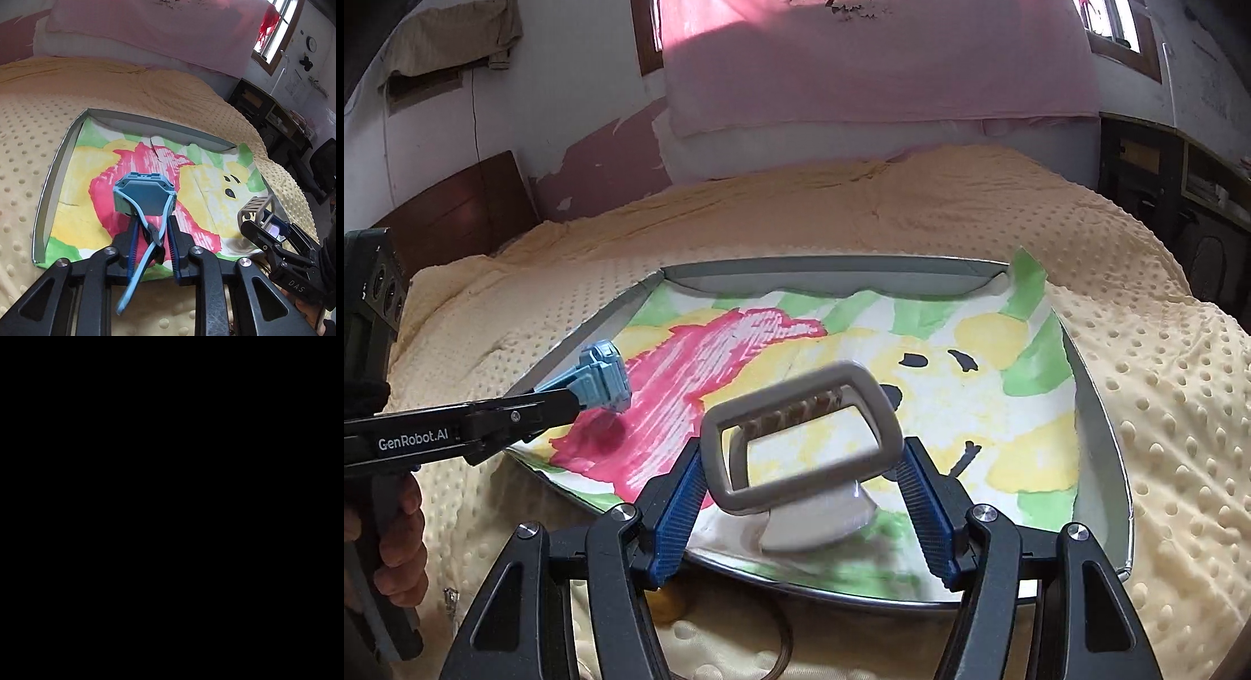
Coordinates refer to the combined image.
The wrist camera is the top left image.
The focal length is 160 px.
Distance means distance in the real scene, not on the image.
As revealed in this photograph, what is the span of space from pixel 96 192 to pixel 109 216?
0.111ft

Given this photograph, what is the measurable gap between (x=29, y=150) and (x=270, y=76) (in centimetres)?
161.1

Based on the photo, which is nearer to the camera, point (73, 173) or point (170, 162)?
point (73, 173)

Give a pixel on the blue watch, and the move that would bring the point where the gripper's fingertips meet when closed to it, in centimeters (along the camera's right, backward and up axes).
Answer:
[142, 194], offset (-0.9, -0.3, 2.3)

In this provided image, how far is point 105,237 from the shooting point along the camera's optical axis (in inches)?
5.01

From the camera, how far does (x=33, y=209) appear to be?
0.364ft

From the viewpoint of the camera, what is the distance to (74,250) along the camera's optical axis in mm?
101

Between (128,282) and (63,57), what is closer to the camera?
(128,282)

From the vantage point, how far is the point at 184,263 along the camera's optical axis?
6.9cm

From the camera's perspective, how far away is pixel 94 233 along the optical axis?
0.413 ft

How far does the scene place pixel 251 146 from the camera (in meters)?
0.545

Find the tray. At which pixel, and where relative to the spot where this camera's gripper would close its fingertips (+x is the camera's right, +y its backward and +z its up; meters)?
(57, 165), offset (-0.102, -0.010, 0.049)

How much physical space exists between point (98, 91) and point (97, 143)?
1.217 ft

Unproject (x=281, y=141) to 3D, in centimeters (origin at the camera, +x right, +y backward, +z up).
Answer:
(138.2, -155.4, 33.9)

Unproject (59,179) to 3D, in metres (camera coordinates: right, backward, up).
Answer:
(-0.113, -0.138, -0.010)

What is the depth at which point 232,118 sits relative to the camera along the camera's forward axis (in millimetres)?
572

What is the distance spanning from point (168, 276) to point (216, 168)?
0.222 m

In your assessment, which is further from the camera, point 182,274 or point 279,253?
point 279,253

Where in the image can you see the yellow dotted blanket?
(0, 155)

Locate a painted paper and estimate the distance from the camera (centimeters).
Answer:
(93, 160), 19.2 centimeters

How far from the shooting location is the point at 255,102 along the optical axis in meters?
0.889
